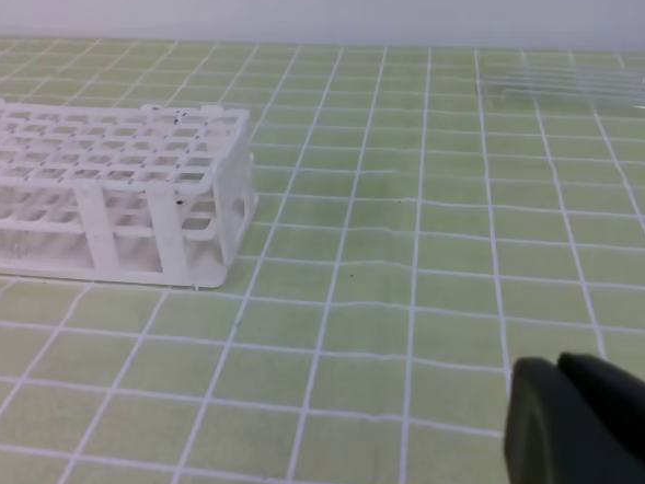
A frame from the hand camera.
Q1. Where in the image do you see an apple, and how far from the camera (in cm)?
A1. This image doesn't seem to have an apple in it.

